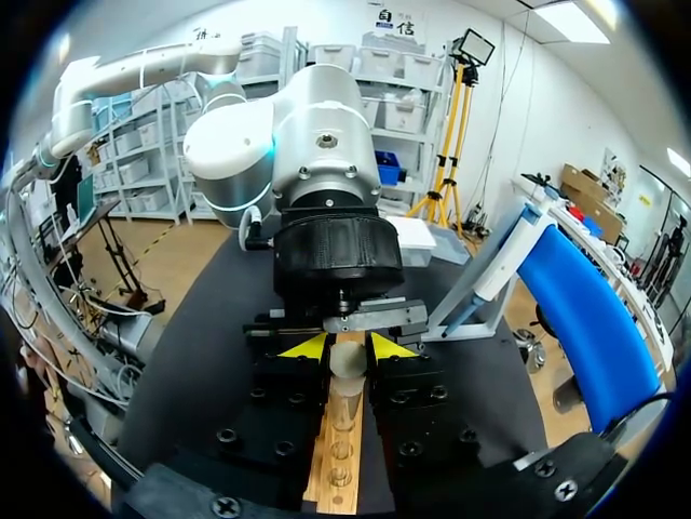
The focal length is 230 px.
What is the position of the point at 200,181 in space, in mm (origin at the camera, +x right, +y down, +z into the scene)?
(-160, -76, 196)

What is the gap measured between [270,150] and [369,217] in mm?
167

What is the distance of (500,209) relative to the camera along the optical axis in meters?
2.328

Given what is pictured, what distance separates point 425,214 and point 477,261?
1.675 metres

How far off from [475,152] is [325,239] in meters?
2.517

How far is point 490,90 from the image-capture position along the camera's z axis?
1539 mm

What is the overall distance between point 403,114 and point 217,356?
1.670 m

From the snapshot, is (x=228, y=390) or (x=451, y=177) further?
(x=451, y=177)

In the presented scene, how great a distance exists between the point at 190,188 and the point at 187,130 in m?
0.695

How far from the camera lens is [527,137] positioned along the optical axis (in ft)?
5.805

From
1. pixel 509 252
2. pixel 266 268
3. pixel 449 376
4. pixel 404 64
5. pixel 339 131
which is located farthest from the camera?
pixel 404 64

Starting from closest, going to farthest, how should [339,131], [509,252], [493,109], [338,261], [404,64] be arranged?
1. [338,261]
2. [339,131]
3. [509,252]
4. [404,64]
5. [493,109]

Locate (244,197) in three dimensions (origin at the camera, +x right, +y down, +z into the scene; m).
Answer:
(-0.123, -0.065, 0.240)

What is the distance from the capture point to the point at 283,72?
4.057 ft

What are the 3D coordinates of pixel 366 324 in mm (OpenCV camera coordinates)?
(11, 47, 144)

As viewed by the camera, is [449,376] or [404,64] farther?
[404,64]

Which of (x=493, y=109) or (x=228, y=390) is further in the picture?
(x=493, y=109)

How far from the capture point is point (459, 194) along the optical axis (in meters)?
2.265

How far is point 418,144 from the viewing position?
1987 millimetres

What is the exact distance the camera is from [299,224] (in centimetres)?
9.8

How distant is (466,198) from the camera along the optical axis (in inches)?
89.80

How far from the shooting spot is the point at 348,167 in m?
0.158

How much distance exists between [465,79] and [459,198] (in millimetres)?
1355
